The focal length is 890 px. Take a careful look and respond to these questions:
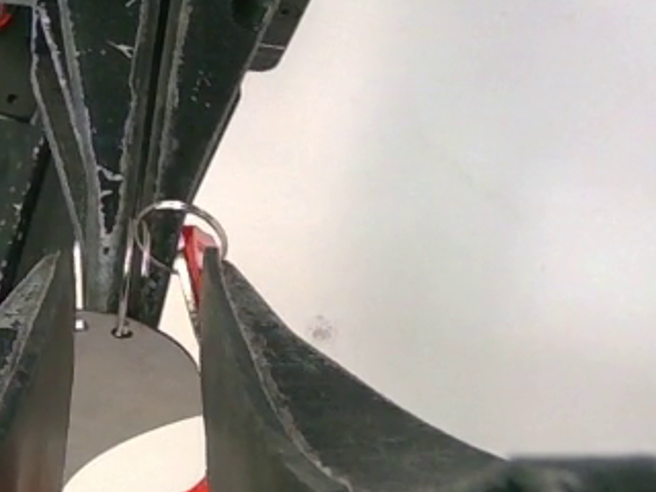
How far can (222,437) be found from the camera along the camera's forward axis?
10.8 cm

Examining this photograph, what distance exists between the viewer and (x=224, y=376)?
0.105m

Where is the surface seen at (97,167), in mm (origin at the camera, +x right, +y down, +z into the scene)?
(-43, -15, 160)

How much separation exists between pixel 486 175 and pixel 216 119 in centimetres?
46.1

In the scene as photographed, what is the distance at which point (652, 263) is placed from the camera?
63.0 centimetres

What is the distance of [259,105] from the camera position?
569 mm

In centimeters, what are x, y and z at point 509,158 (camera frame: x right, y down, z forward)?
(11.5, -5.9, 61.4)

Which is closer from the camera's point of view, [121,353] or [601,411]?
[121,353]

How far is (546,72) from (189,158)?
1.677 feet

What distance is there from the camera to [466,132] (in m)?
0.609

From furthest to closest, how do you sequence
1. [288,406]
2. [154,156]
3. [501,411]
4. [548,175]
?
[548,175] → [501,411] → [154,156] → [288,406]

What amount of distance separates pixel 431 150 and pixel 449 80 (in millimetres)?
52

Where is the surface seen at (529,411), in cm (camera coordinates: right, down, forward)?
(11.8, 9.9, 58.5)

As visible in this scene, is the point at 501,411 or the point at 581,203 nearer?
the point at 501,411

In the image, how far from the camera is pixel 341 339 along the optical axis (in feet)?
1.828

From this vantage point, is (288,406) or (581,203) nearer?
(288,406)

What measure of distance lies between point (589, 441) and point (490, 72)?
0.795 feet

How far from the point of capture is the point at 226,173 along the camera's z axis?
0.555 meters

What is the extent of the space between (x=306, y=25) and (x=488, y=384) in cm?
25.5

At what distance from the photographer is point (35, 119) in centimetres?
51.7

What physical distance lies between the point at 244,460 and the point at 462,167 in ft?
1.729

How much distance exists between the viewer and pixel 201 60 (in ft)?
0.514

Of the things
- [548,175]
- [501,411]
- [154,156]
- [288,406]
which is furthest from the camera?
[548,175]
